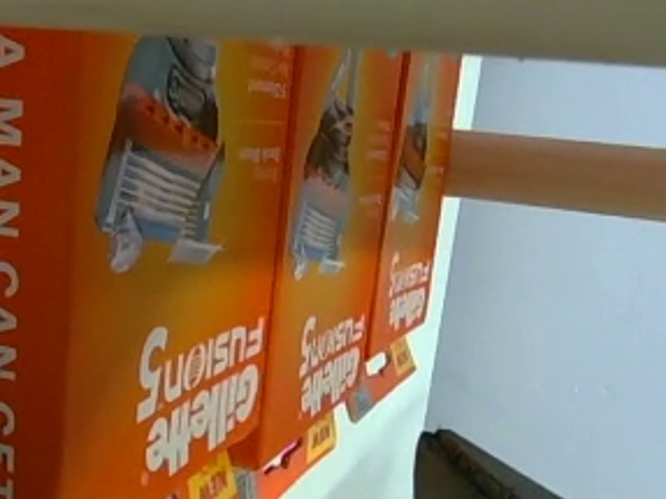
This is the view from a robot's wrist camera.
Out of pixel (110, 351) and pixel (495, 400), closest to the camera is pixel (110, 351).
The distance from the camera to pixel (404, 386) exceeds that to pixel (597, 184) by 0.292 m.
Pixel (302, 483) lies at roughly 0.471 m from the camera.
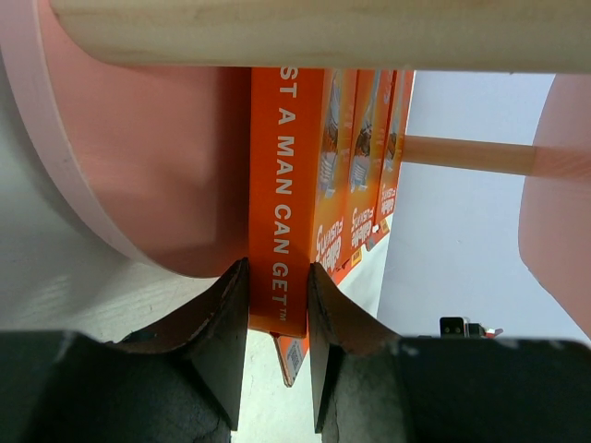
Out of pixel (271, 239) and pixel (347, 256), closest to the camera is pixel (271, 239).
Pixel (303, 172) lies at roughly 0.126 m from the camera.
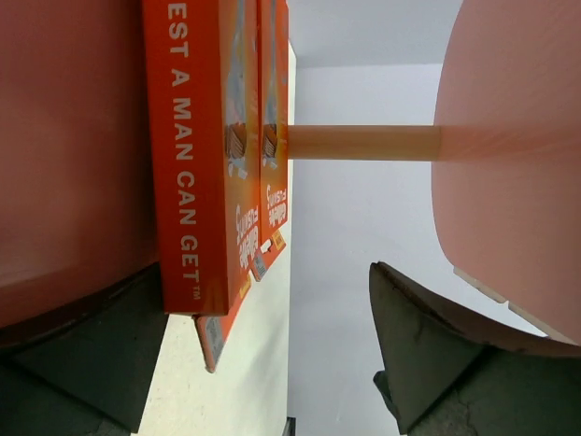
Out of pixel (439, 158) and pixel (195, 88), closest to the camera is pixel (195, 88).
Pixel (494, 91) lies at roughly 0.190 m from the camera.
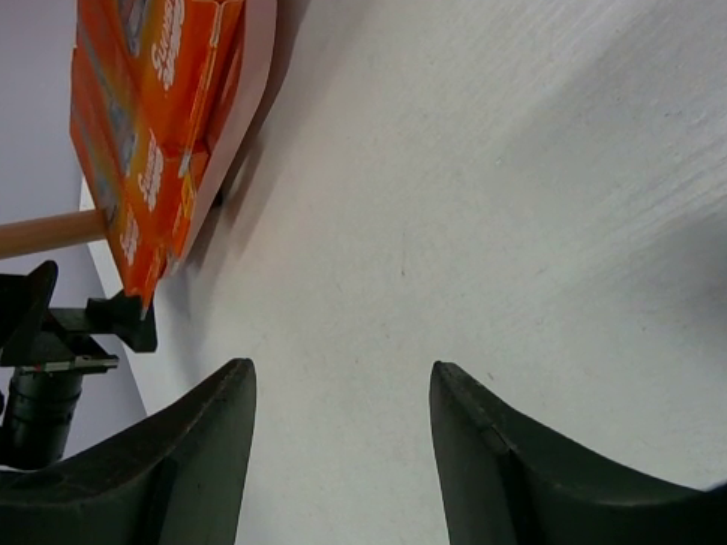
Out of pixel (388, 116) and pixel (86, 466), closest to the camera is pixel (86, 466).
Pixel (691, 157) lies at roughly 0.149 m from the camera.
